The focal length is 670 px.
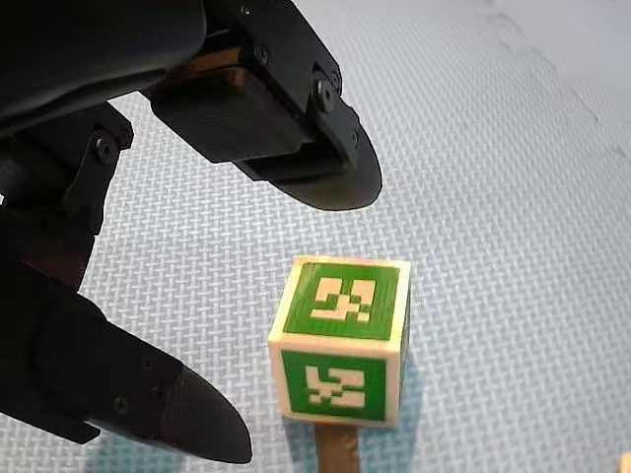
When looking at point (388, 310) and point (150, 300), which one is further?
point (150, 300)

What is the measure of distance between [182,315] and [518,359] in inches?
4.42

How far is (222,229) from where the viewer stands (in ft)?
0.85

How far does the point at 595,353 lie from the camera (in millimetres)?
189

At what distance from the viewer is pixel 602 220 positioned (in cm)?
23.4

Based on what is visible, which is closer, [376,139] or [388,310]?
[388,310]

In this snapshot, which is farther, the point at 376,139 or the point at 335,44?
the point at 335,44

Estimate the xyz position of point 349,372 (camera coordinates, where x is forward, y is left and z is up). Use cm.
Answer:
(16.5, -1.9, -2.6)

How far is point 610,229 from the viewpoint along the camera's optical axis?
0.23 meters

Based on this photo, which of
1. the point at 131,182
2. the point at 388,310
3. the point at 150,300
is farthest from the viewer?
the point at 131,182

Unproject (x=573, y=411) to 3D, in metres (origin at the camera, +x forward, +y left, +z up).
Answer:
(0.175, -0.089, -0.042)

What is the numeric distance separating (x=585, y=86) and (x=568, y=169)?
87mm

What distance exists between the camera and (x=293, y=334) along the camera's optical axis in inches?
6.47

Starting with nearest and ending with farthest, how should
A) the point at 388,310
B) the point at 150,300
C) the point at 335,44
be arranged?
the point at 388,310, the point at 150,300, the point at 335,44

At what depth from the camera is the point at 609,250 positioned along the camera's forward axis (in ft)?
0.72

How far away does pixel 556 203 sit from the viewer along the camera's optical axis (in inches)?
9.63

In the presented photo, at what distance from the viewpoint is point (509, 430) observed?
0.17 meters

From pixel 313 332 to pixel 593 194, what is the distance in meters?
0.15

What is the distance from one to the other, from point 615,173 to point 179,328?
0.19 m

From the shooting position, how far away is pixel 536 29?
36.8 centimetres

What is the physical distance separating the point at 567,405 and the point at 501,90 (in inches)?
7.54

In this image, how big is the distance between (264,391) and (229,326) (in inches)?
1.22

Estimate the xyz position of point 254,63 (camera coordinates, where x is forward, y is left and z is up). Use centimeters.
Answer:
(10.8, 0.3, 3.4)
